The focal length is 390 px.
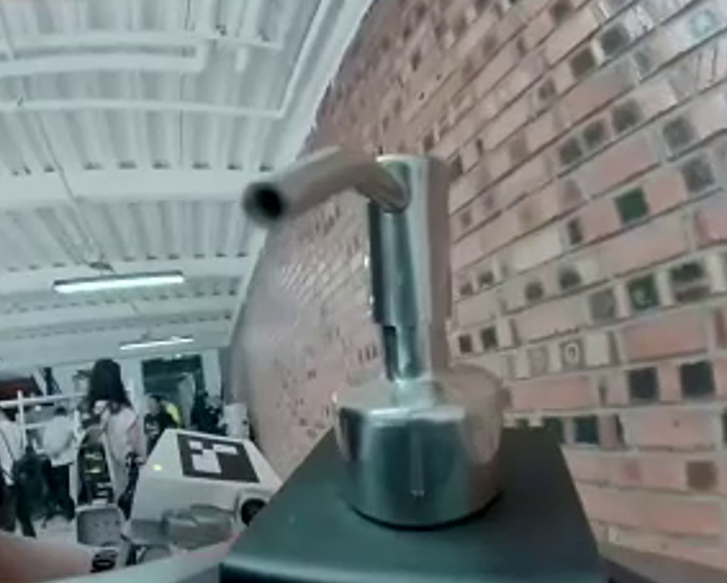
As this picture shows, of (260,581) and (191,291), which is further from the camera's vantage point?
(191,291)

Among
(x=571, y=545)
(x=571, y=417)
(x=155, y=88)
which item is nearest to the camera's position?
(x=571, y=545)

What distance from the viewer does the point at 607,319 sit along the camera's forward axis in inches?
18.71

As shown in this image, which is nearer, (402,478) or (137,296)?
(402,478)

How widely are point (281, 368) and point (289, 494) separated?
99.91 inches

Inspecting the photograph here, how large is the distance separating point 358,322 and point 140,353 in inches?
167.31

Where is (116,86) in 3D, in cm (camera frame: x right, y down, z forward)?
(-124.4, -104.4, 176.6)

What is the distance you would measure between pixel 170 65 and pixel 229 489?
1790 mm

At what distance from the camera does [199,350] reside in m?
4.741

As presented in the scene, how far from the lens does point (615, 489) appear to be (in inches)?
17.36

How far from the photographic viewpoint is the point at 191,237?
359.2 cm

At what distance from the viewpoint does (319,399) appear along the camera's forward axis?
5.766ft

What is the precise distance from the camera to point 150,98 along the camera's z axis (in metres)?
1.917

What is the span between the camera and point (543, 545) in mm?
67

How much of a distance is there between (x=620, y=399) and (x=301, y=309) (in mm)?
1664

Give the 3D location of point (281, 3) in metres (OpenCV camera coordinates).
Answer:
(-0.369, -1.194, 1.481)

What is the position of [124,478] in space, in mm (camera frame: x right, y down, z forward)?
(-1271, 916, 1760)

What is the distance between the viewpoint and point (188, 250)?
3.828 metres

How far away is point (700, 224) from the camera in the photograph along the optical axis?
356mm

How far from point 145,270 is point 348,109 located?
316.9 cm

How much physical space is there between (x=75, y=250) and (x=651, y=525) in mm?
4108

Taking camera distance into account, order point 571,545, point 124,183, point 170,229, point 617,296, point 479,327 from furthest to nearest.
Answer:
point 170,229 → point 124,183 → point 479,327 → point 617,296 → point 571,545
